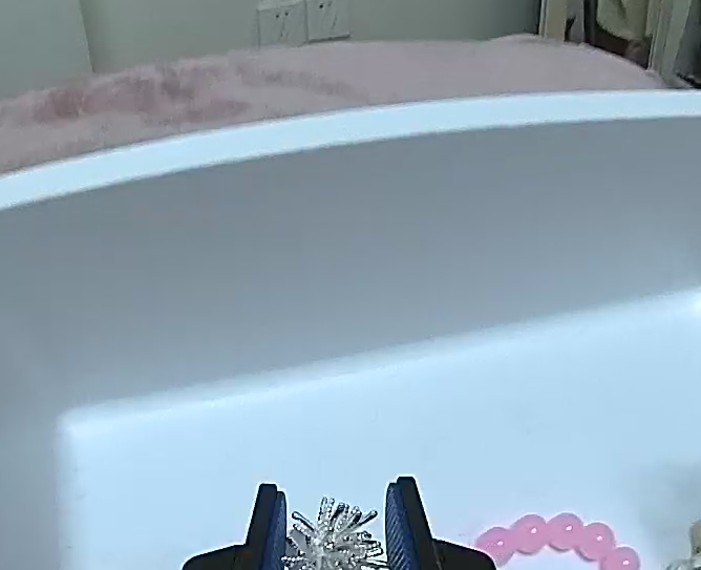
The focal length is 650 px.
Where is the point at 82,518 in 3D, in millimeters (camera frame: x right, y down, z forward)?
(-90, 77, 194)

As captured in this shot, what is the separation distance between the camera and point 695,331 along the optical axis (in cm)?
25.2

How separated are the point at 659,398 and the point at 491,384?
7.0cm

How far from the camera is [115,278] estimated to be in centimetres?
17.7

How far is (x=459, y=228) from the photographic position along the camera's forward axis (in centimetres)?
19.7

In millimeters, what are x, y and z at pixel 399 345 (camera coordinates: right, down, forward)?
(18, 22, 232)

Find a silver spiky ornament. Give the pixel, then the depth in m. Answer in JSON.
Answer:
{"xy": [333, 549], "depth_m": 0.118}

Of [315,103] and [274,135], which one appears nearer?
[274,135]

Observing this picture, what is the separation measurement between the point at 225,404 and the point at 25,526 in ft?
0.273

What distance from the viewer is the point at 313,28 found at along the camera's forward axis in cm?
110.6

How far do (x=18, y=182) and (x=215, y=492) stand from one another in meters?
0.117

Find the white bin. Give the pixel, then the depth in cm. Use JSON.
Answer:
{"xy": [362, 164], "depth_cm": 17.1}

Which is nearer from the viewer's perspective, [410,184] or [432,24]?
[410,184]

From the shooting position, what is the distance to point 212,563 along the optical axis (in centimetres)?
9.4

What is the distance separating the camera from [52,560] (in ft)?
0.571

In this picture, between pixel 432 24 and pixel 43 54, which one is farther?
pixel 432 24

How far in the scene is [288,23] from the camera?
1077mm

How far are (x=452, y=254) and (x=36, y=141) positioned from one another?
0.250m

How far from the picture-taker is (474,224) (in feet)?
0.649
